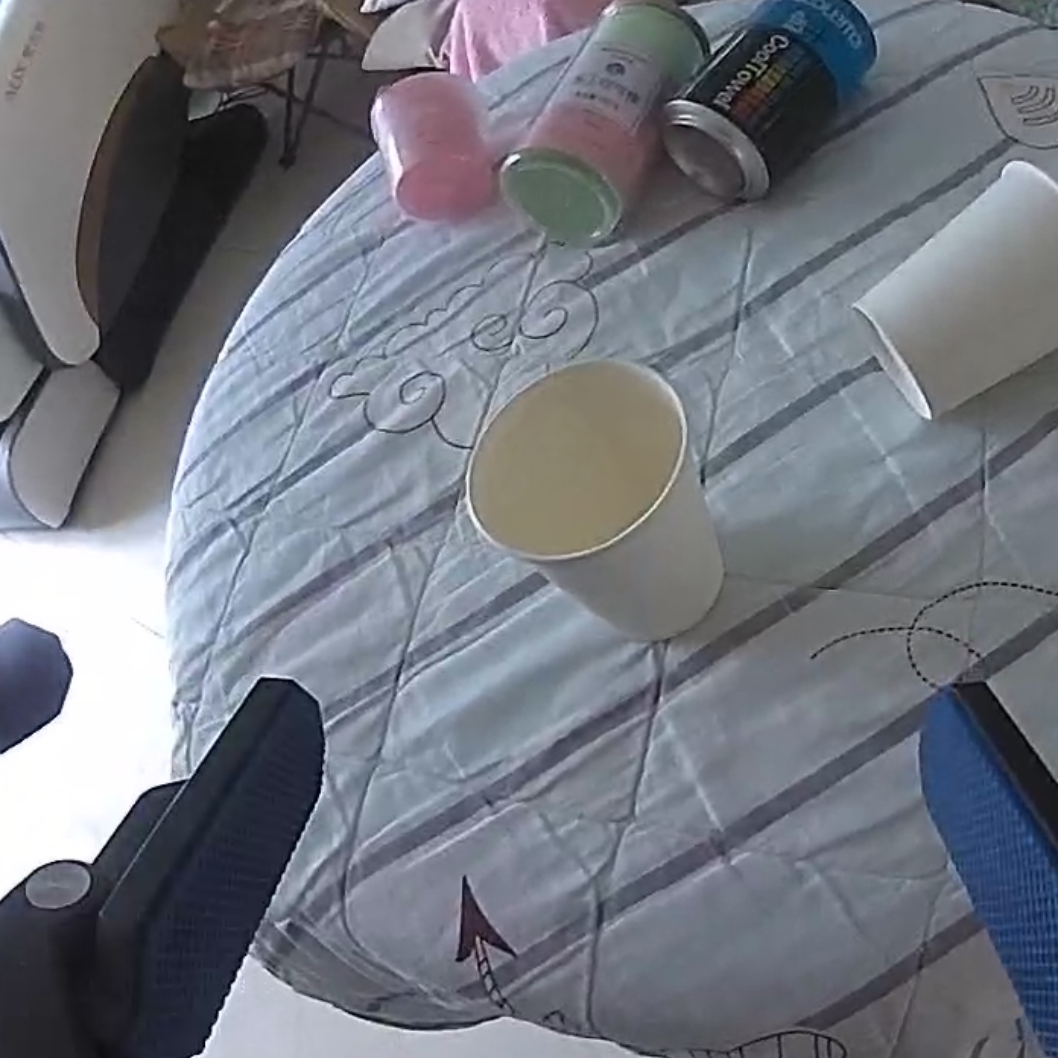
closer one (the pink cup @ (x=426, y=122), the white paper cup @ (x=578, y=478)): white paper cup
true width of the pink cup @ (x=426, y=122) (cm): 5.6
